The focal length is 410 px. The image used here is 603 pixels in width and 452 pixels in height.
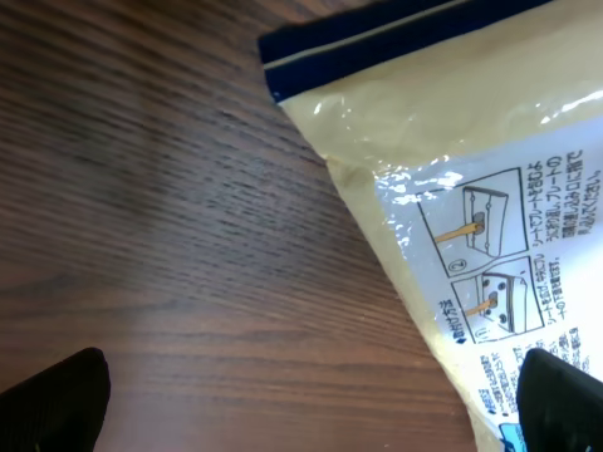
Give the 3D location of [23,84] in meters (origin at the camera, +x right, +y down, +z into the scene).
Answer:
(-0.058, -0.030, 0.085)

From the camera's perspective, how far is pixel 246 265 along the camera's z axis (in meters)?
0.124

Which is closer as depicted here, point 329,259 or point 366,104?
point 366,104

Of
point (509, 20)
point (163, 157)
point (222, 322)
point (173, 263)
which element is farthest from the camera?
point (222, 322)

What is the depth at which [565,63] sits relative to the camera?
0.262 feet

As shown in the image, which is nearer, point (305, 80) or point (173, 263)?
point (305, 80)

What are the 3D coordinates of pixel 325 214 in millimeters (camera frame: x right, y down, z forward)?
(7, -3, 112)

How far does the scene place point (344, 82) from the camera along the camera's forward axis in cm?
8.2

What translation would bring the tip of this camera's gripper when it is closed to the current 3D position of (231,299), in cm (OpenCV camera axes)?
(-2.3, -1.0, 3.9)

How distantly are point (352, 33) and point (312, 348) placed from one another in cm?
11.3

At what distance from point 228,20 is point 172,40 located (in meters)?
0.012

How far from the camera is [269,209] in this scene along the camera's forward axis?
0.109 m

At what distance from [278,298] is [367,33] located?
0.085m

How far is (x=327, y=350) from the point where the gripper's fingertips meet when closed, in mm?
64

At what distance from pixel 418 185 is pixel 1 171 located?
100 mm

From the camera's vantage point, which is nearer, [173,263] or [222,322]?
[173,263]

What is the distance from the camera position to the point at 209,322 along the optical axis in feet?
0.465

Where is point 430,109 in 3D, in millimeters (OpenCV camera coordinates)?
(27, -24, 84)

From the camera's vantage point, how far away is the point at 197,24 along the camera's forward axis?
7.9cm

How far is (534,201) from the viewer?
0.098 meters

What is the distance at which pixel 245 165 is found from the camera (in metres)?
0.100

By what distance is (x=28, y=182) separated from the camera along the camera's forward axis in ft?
0.332

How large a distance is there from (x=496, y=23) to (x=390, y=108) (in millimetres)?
25

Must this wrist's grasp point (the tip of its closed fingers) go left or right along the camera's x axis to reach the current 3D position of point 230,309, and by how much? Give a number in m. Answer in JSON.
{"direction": "left", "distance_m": 0.024}

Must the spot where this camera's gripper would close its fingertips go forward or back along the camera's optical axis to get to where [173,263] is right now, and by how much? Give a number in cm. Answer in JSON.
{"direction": "forward", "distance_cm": 2.6}

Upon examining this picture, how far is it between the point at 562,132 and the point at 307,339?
0.342 feet

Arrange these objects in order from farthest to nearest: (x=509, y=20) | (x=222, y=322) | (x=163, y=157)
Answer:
(x=222, y=322) > (x=163, y=157) > (x=509, y=20)
